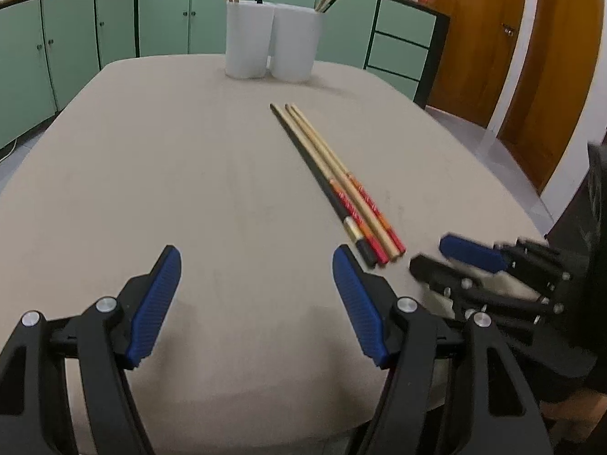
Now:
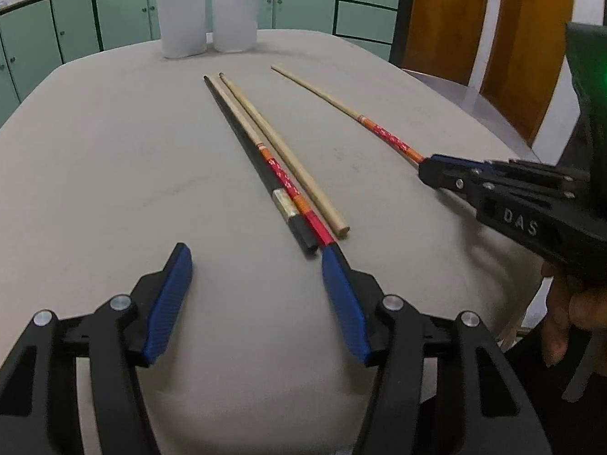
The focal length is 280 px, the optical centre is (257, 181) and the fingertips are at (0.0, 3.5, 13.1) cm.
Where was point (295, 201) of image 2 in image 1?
[360, 227]
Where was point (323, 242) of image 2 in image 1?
[380, 261]
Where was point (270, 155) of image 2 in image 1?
[339, 189]
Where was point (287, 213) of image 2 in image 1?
[355, 237]
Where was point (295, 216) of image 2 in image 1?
[362, 239]
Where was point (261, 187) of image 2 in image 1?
[333, 213]
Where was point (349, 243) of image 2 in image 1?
[396, 264]
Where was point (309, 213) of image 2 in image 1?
[371, 238]
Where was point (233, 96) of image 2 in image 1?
[301, 129]
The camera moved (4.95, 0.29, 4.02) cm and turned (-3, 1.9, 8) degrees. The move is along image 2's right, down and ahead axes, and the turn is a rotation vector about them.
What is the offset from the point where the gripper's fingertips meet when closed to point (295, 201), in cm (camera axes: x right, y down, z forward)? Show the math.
Same point in image 1: (360, 227)
Lens distortion: too large to triangulate
Depth: about 14.5 cm
Right of the camera = (x - centre x) * depth / focal length = (295 - 257) * 14.5 / 280 = 2.0 cm
Down from the camera = (y - centre y) * depth / focal length = (201 - 181) * 14.5 / 280 = 1.0 cm
Offset = (right, down, depth) - fingertips = (2.0, 1.0, 14.5) - (0.0, 3.5, 13.1) = (2.0, -2.5, 1.4) cm
Is that point where the fingertips would close? no
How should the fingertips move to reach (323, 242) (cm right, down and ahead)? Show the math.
Same point in image 1: (380, 261)
Lens distortion: too large to triangulate
Depth: about 12.4 cm
Right of the camera = (x - centre x) * depth / focal length = (323 - 257) * 12.4 / 280 = 2.9 cm
Down from the camera = (y - centre y) * depth / focal length = (242 - 181) * 12.4 / 280 = 2.7 cm
Offset = (right, down, depth) - fingertips = (2.9, 2.7, 12.4) - (0.0, 3.5, 13.1) = (2.9, -0.8, -0.7) cm
Is that point where the fingertips would close? maybe
